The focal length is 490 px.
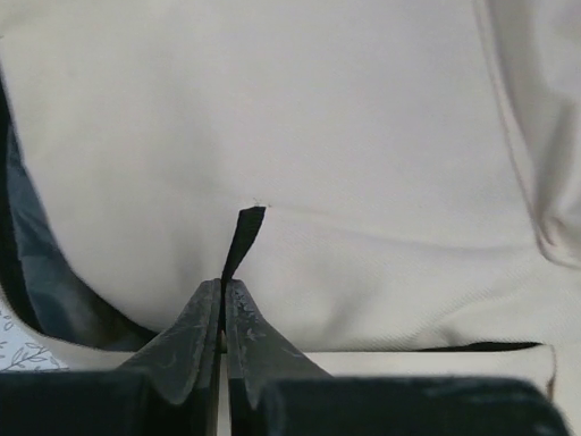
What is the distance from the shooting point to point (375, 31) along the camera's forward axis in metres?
0.180

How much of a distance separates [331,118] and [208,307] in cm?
8.8

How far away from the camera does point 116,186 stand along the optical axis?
0.167 meters

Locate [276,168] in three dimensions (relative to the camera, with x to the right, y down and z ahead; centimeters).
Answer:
(-0.5, -1.7, 16.6)

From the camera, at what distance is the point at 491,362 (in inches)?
6.86

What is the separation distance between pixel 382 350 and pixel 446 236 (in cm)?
4.3

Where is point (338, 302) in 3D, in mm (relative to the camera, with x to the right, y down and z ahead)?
(15, 27, 159)

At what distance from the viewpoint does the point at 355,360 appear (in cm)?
15.8

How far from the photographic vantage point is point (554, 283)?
172 mm

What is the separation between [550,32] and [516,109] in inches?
0.99

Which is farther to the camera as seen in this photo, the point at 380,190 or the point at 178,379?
the point at 380,190

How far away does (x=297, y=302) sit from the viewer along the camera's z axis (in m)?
0.157

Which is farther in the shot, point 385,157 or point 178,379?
point 385,157

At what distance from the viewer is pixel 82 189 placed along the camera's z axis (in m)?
0.167

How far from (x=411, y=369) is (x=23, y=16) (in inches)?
7.22

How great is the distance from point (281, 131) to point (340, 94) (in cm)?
2.5

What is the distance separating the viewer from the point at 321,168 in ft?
0.550

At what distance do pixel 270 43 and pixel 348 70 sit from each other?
3.0 cm

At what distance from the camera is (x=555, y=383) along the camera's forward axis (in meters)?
0.191

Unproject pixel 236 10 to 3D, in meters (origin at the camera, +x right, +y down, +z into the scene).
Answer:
(-0.020, -0.075, 0.178)
